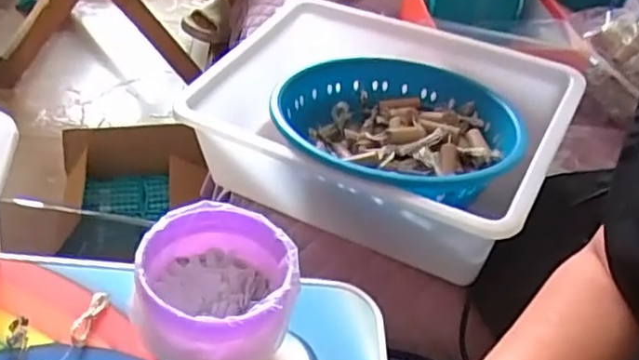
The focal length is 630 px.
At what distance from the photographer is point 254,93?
768 mm

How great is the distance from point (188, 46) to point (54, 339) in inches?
49.77

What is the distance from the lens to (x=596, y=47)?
2.907ft

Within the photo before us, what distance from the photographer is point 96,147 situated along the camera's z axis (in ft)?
3.686

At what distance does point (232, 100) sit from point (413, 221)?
0.895 ft

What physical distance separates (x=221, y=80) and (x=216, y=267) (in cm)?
30.1

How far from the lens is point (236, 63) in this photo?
74.7cm

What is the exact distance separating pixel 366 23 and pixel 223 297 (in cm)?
46.0

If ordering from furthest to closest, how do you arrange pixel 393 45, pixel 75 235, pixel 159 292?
1. pixel 75 235
2. pixel 393 45
3. pixel 159 292

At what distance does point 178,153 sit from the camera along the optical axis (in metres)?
1.158

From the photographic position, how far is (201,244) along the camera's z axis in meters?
0.493

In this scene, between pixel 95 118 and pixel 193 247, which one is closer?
pixel 193 247

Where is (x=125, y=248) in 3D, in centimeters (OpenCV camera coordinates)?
(-32.4, 11.5, 104.3)

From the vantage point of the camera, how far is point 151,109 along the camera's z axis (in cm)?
171.1

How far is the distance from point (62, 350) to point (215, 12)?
128.0 centimetres

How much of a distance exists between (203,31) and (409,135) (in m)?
1.041

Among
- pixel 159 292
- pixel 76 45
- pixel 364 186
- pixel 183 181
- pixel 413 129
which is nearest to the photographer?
pixel 159 292

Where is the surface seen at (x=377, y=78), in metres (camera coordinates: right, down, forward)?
(0.072, -0.127, 0.802)

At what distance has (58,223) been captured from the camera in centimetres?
100.7

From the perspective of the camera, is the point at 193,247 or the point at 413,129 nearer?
the point at 193,247

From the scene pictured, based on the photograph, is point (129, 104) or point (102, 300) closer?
point (102, 300)

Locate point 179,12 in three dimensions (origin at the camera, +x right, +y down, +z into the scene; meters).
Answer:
(-0.431, -0.513, 1.939)

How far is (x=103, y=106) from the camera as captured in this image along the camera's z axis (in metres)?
1.533
